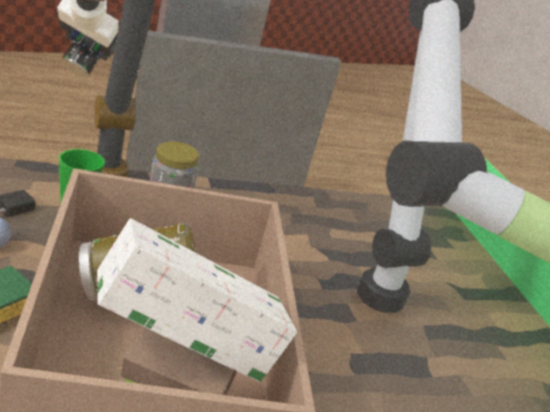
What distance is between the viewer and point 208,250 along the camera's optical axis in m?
1.011

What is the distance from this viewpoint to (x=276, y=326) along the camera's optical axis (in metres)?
0.681

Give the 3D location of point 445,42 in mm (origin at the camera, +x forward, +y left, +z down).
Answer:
(782, -191, -185)

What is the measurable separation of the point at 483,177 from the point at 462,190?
2.1cm

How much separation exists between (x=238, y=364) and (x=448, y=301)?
51.5 cm

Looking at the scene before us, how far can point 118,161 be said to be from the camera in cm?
113.0

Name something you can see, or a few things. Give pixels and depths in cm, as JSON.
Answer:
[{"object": "plug", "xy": [13, 203], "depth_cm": 99.0}, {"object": "box", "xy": [174, 365], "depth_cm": 69.1}]

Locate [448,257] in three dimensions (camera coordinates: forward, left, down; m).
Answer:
(1.216, -0.305, 0.092)

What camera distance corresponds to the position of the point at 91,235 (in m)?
0.979

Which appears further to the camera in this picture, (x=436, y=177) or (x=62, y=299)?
(x=62, y=299)

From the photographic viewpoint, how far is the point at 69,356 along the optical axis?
2.565ft

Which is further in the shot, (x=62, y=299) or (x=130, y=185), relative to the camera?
(x=130, y=185)

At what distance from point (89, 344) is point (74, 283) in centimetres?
12.0

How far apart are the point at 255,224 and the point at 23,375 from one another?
468mm

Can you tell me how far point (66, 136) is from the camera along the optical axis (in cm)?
259.1

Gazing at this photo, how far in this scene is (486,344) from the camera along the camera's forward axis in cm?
102.2

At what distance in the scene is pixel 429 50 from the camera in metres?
0.776
